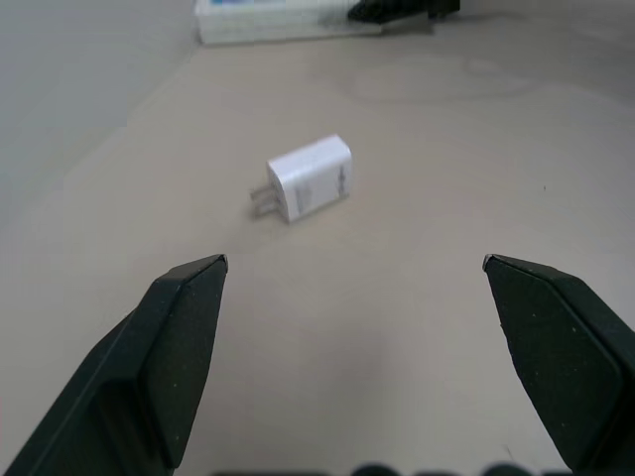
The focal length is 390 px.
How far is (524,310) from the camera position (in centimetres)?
8.4

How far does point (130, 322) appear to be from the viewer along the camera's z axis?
0.216 ft

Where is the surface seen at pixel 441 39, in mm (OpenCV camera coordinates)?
(111, -181, 349)

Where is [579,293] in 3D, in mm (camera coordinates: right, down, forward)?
(49, 10, 72)

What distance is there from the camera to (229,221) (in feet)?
0.768

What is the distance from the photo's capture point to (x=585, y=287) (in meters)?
0.074

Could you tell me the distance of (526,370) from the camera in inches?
3.28

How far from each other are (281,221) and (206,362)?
0.493 ft

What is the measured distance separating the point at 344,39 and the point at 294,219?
0.221m

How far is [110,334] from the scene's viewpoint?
6.4 centimetres

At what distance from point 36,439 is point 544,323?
0.087 metres

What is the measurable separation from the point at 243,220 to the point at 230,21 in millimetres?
231

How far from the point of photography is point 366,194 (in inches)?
9.46

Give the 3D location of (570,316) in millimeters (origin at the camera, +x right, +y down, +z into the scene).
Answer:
(44, 14, 68)

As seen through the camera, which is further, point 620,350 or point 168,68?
point 168,68

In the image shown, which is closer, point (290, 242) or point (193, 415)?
point (193, 415)

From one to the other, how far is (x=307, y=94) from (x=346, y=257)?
6.42 inches

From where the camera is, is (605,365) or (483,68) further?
(483,68)

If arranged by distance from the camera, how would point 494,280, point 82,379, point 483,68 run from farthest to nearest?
point 483,68 > point 494,280 > point 82,379

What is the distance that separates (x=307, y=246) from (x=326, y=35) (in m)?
0.246

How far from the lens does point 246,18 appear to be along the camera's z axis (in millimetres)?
355

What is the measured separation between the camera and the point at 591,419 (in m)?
0.064

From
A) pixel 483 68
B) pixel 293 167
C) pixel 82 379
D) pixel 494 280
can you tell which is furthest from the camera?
pixel 483 68
